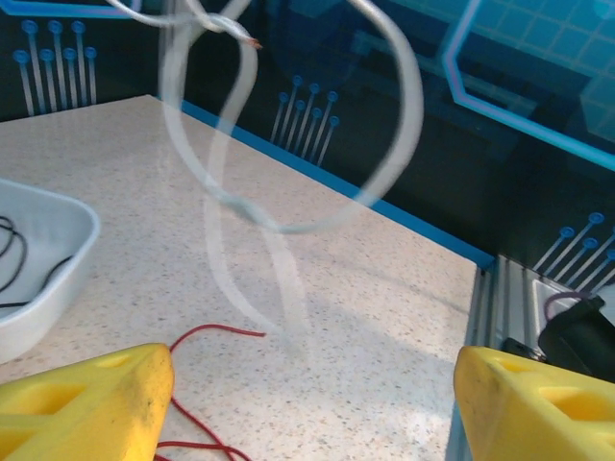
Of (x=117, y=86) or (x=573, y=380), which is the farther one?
(x=117, y=86)

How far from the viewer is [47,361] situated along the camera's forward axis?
29.9cm

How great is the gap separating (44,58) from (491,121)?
684 millimetres

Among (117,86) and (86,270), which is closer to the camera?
(86,270)

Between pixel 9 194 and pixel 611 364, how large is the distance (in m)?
0.546

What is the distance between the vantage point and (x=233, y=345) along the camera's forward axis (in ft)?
1.182

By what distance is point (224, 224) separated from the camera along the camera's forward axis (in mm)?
502

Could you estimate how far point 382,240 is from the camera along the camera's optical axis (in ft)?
1.902

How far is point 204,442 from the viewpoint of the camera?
0.937ft

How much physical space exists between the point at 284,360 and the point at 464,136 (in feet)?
1.488

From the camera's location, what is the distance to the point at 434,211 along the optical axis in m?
0.672

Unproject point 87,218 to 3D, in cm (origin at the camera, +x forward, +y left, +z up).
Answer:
(35.4, 20.9, 1.1)

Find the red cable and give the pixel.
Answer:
(210, 326)

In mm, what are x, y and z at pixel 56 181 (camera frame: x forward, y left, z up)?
(470, 319, 61)

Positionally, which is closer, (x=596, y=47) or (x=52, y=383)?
(x=52, y=383)

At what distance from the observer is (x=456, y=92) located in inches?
22.61

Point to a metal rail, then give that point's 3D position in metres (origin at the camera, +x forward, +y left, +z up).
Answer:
(486,288), at (0.579, -0.279, -0.091)

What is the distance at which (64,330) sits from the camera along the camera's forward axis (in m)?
0.324

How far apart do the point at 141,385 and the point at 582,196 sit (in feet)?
2.172
